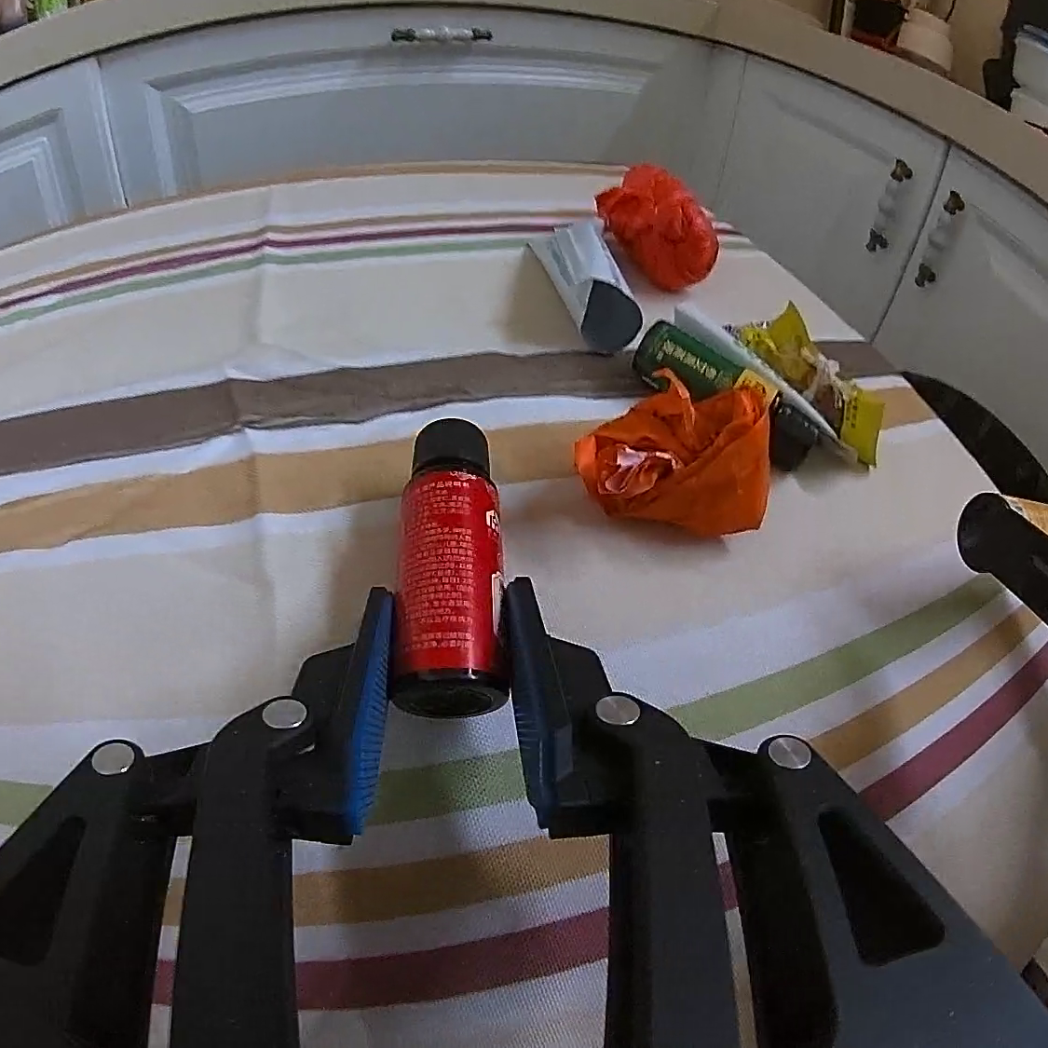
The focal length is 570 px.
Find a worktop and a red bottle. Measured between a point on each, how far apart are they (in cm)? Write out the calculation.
Worktop: pixel (69, 443), depth ≈ 17.4 cm
Red bottle: pixel (448, 574), depth ≈ 11.3 cm
Offset across the image ≈ 14.0 cm
Depth offset = 17.4 - 11.3 = 6.1 cm
Straight-line distance = √(offset across the image² + depth offset²) = √(14.0² + 6.1²) = 15.3 cm
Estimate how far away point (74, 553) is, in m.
0.143
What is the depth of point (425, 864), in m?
0.096
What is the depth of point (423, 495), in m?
0.129
